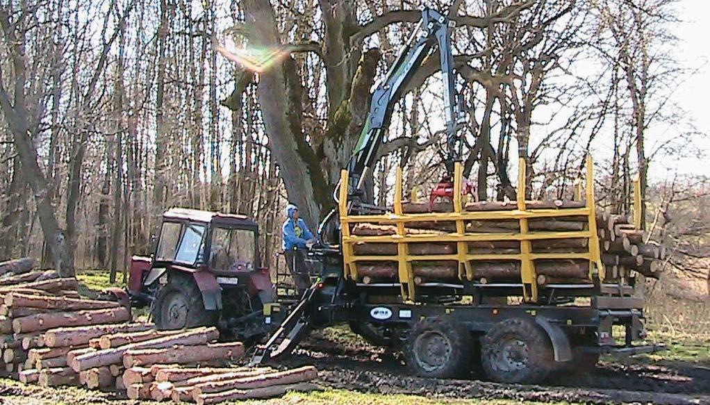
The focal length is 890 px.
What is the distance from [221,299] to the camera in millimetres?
14789

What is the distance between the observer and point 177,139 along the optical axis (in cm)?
3030

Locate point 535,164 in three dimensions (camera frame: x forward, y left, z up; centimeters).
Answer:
(2966, -600, 127)

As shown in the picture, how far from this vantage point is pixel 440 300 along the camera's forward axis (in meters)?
13.3

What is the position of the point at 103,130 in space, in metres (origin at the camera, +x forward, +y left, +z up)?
(29.59, 8.33, 2.37)

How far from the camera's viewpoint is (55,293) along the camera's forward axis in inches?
550

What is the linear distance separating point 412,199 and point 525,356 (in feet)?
12.4

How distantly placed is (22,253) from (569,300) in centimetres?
3191

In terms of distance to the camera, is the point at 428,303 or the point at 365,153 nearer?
the point at 428,303

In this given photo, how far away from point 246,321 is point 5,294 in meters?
3.92

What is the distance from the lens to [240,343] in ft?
41.1

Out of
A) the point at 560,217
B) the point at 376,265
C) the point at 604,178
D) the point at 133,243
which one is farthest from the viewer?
the point at 133,243

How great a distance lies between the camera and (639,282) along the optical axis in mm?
13469

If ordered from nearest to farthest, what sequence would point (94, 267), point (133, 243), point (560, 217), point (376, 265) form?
point (560, 217) < point (376, 265) < point (133, 243) < point (94, 267)

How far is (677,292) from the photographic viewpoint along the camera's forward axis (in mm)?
25766

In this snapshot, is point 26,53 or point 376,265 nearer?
point 376,265

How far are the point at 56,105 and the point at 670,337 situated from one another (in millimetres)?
21660

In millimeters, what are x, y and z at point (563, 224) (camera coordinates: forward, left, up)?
(11180, -2601, -269)

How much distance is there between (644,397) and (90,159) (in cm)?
3614

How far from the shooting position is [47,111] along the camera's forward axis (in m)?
29.6

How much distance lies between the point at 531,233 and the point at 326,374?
11.1 feet

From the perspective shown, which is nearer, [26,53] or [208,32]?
[208,32]

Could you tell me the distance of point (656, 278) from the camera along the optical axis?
12.9m
